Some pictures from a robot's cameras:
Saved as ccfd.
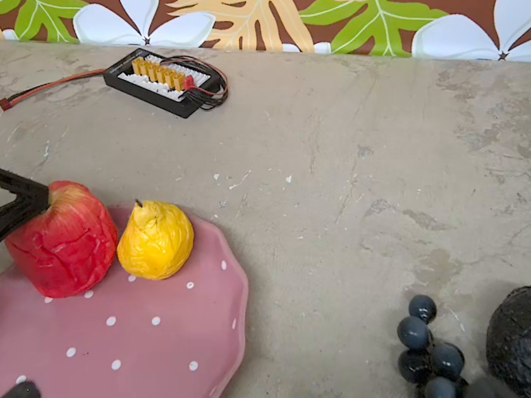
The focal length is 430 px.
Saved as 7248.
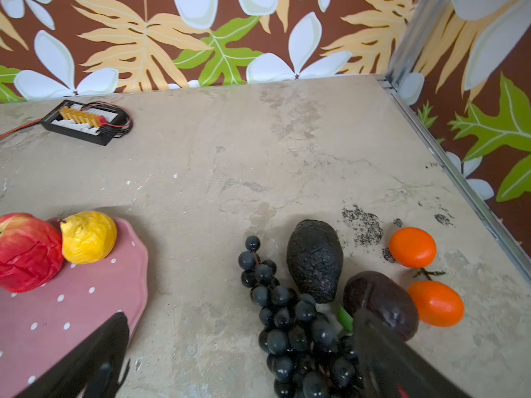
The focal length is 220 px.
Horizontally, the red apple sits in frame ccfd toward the left.
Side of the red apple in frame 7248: left.
